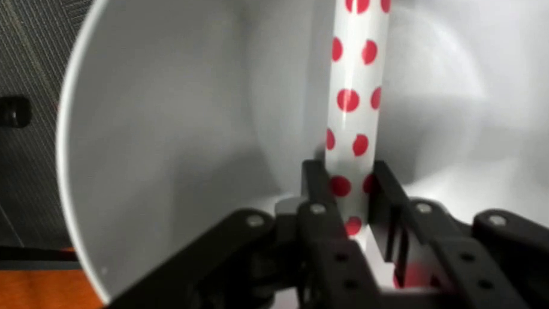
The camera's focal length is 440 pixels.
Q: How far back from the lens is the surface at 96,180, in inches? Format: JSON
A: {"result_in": 4.7}
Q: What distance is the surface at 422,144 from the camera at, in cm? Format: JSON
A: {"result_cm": 17.5}
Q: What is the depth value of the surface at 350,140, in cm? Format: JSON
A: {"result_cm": 15.1}
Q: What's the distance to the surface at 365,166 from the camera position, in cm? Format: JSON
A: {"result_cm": 15.5}
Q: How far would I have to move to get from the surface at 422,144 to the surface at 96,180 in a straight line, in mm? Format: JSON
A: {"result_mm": 121}
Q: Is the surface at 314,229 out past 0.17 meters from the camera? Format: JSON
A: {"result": false}
